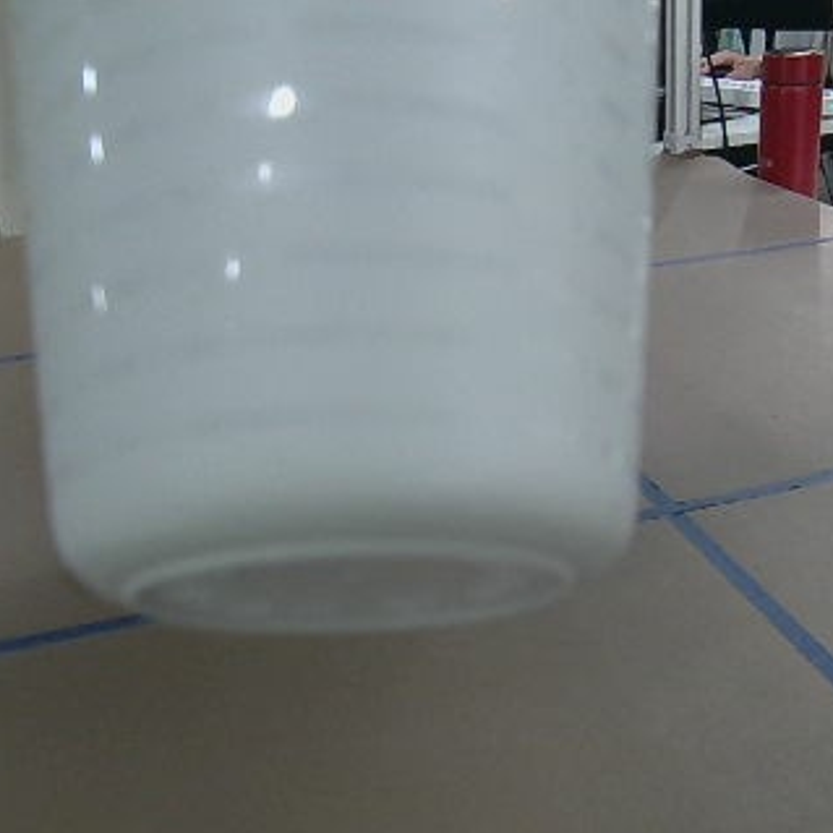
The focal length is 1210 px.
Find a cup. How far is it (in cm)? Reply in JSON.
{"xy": [403, 293], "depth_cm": 15.9}
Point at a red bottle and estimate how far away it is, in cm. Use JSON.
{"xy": [792, 77], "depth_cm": 123.4}
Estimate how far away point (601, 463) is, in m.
0.176
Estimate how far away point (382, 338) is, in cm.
15.8
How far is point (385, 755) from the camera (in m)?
0.440
